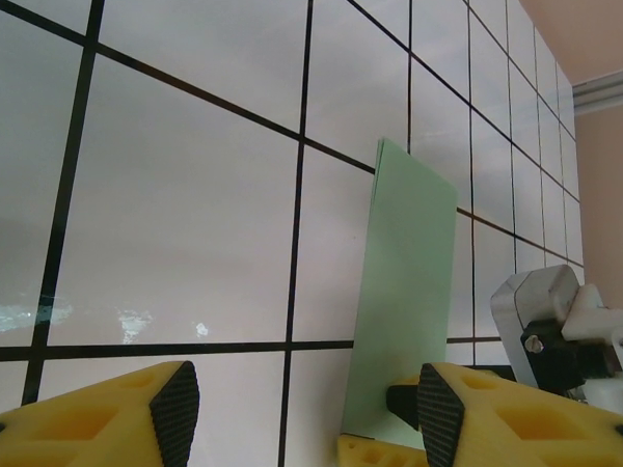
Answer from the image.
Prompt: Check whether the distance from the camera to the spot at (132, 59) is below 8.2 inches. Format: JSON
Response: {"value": true}

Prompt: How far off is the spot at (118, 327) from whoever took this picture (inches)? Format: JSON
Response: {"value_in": 5.3}

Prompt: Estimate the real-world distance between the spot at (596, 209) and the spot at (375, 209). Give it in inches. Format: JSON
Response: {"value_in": 23.8}

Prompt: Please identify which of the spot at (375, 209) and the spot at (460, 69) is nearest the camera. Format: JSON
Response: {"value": "spot at (375, 209)"}

